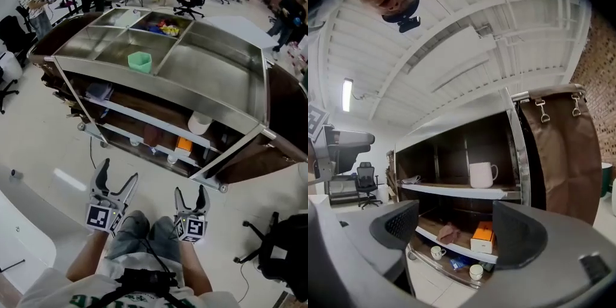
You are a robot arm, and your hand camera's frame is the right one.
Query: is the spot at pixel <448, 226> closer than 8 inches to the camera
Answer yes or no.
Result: no
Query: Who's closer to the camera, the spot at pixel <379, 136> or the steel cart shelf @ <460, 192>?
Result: the steel cart shelf @ <460, 192>
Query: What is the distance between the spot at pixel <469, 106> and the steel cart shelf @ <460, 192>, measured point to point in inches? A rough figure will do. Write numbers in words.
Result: twelve inches
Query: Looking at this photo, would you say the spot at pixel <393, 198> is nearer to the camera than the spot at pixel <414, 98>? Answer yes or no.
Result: yes
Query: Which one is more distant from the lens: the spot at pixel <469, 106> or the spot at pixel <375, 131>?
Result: the spot at pixel <375, 131>
